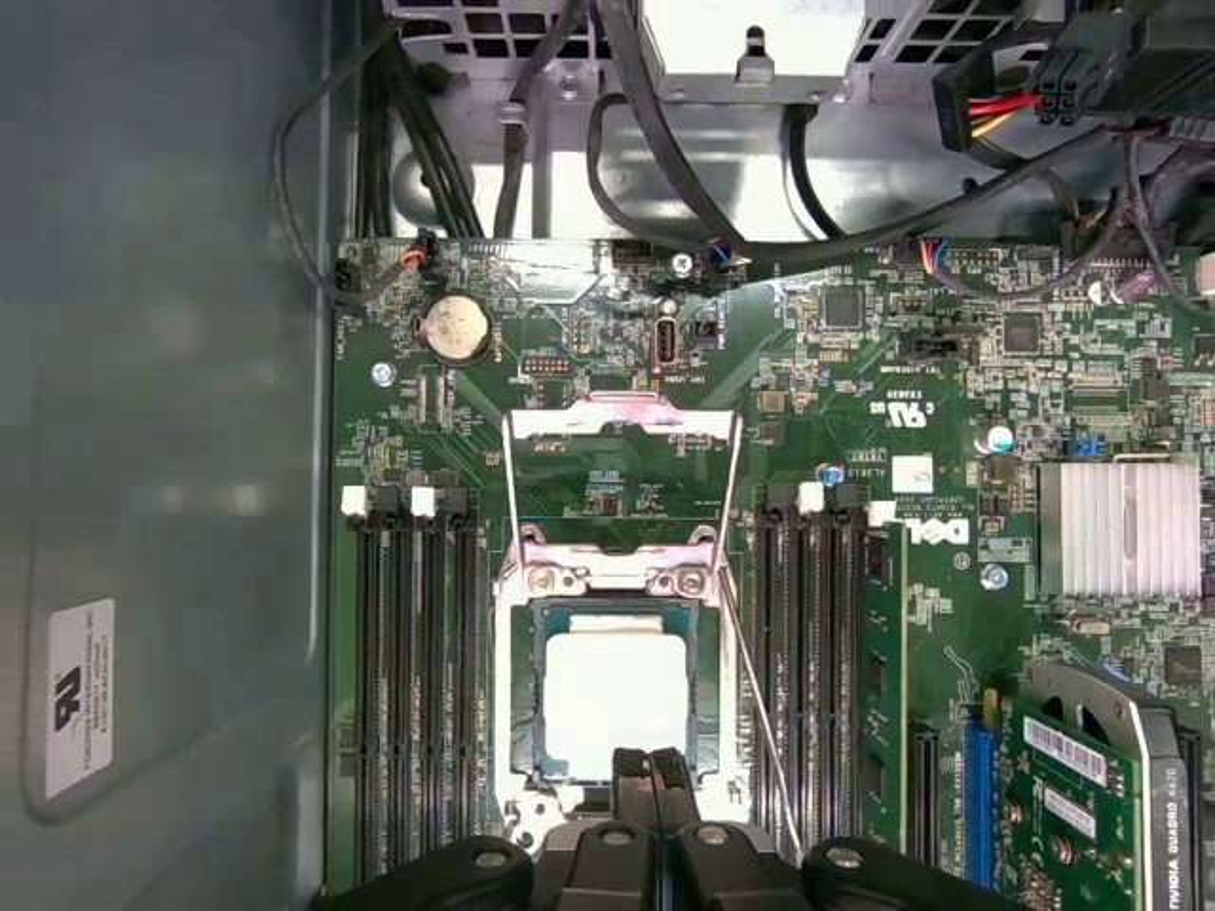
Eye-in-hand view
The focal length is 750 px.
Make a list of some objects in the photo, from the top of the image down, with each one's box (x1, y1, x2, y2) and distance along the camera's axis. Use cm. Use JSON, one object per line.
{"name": "black cable", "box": [494, 0, 587, 237], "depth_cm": 25.6}
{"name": "black cable", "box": [596, 0, 1114, 270], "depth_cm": 16.8}
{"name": "black cable", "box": [271, 21, 404, 307], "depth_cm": 22.8}
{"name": "black cable", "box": [585, 93, 704, 252], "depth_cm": 19.6}
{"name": "black cable", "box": [784, 104, 845, 239], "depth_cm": 25.3}
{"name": "black cable", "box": [930, 137, 1141, 304], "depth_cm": 23.0}
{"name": "black cable", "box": [1124, 139, 1211, 315], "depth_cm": 22.9}
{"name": "green computer motherboard", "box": [327, 241, 1215, 909], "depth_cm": 23.8}
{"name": "silver heatsink", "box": [1038, 461, 1202, 598], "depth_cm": 23.0}

